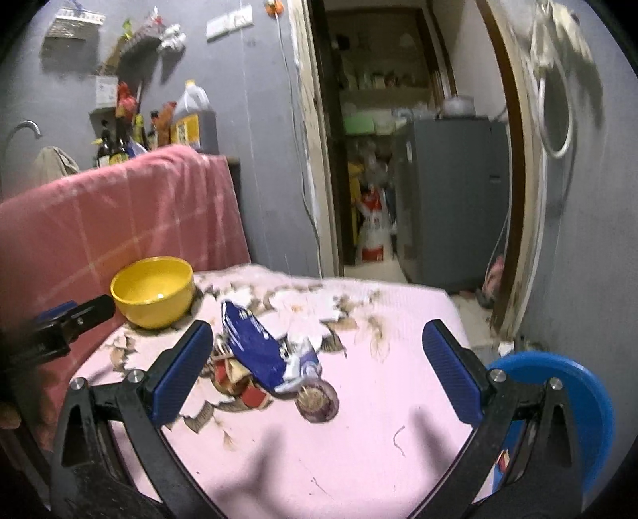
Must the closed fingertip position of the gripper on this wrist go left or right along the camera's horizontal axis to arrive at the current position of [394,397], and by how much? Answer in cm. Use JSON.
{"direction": "right", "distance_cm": 6.2}

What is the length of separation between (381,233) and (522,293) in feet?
3.35

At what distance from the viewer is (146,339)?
26.4 cm

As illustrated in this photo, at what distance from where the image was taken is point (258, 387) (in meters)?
0.19

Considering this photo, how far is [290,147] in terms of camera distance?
0.64 m

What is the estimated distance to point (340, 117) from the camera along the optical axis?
1.40 m

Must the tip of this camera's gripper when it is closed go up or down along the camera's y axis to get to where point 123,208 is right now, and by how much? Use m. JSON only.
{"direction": "up", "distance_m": 0.109}

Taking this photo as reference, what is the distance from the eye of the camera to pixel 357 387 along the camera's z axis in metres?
0.18

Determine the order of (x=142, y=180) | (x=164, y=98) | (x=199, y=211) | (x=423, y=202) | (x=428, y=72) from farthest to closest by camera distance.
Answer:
(x=428, y=72)
(x=423, y=202)
(x=164, y=98)
(x=199, y=211)
(x=142, y=180)

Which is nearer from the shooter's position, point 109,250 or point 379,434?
point 379,434

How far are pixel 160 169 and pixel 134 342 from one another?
303 mm

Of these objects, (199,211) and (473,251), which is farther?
(473,251)

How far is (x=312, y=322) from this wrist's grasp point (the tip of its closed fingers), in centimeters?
14.0

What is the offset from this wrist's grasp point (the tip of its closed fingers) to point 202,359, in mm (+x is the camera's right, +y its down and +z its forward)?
(-51, 10, -36)

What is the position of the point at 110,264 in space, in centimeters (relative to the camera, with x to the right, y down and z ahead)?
(-31.5, 1.6, 28.1)

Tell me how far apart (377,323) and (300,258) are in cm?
52.4

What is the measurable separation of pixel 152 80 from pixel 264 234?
782 mm

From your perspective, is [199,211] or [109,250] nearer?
[109,250]

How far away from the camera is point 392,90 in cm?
153.5

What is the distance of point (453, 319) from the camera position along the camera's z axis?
256 mm

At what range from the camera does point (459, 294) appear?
3.605ft

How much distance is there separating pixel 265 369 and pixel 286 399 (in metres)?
0.03

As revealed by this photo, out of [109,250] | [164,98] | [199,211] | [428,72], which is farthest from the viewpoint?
[428,72]

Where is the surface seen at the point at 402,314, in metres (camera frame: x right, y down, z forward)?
(0.100, 0.069, 0.258)

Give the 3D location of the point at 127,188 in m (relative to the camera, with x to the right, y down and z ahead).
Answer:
(-0.302, -0.106, 0.299)

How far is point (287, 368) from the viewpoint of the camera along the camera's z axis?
191 millimetres

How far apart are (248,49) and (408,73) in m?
1.53
